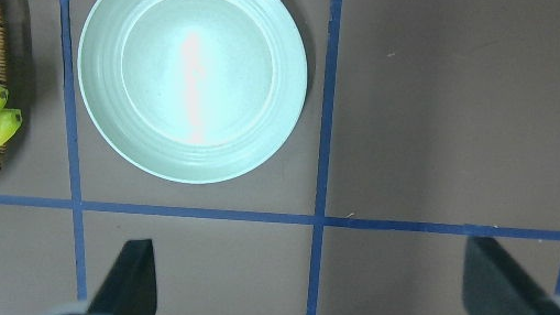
What is the fingertip distance to the pale green plate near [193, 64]? Round it.
About 32 cm
